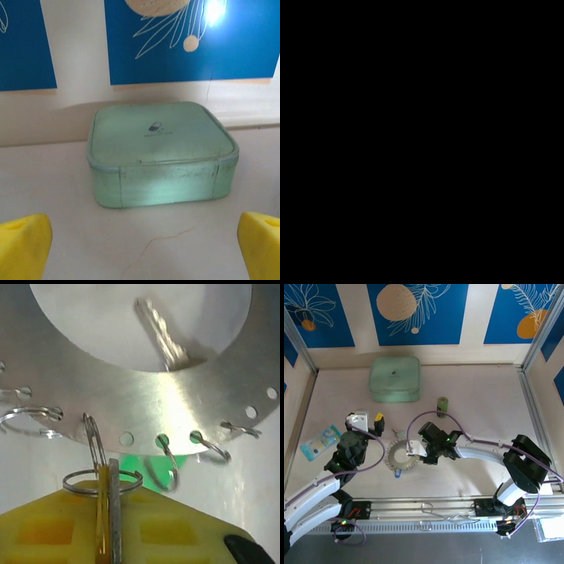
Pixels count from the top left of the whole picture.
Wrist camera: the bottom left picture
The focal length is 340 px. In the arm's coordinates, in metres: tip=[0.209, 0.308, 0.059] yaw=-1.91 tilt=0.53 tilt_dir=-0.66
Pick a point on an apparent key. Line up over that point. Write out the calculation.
Apparent key: pixel (113, 540)
Going straight down, the gripper lands at: (86, 461)
Gap right in the image ≈ -0.005 m (measured in the arm's xy plane; from this camera angle, the point appears right of the landing spot)
Gap up in the image ≈ 0.003 m
Image right, in the arm's axes = (cos(yaw), sin(yaw)) = (cos(-1.91), sin(-1.91)) = (-0.333, -0.943)
Image up, in the arm's axes = (-sin(yaw), cos(yaw)) = (0.943, -0.333)
Move = gap right * image right + gap up * image up = -0.005 * (-0.333, -0.943) + 0.003 * (0.943, -0.333) = (0.004, 0.004) m
Target = tip + move = (0.209, 0.308) + (0.004, 0.004) = (0.213, 0.312) m
Distance to move = sqrt(0.004^2 + 0.004^2) = 0.006 m
Lined up before moving (within 0.02 m)? 0.006 < 0.02, so yes
